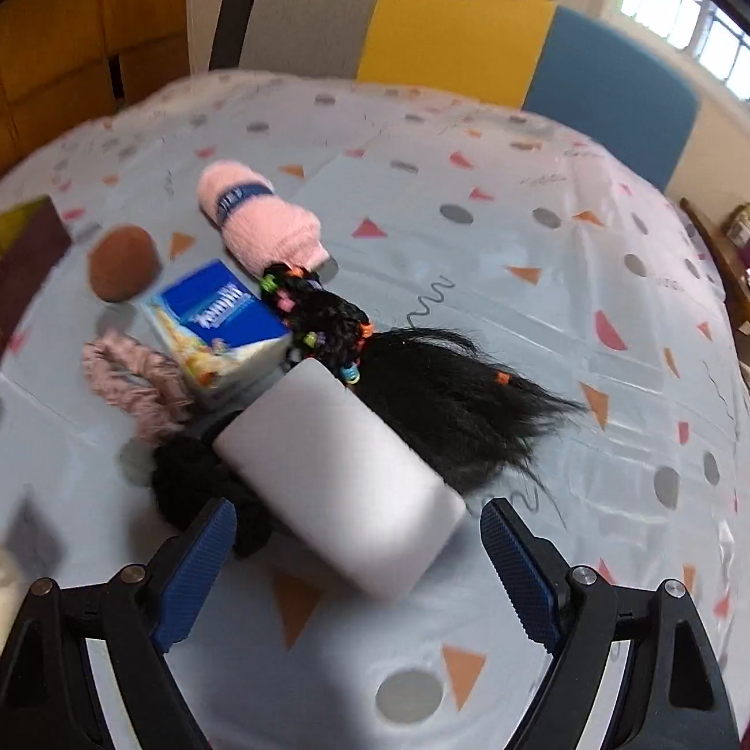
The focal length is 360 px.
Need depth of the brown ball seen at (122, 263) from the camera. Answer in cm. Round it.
Approx. 16 cm.
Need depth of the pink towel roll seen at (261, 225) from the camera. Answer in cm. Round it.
Approx. 18 cm.
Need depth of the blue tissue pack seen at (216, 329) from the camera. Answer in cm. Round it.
Approx. 16 cm.
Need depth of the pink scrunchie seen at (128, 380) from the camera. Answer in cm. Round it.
Approx. 15 cm.
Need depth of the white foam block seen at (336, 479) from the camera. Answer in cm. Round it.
Approx. 13 cm.
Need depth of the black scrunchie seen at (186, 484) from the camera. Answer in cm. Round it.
Approx. 13 cm.
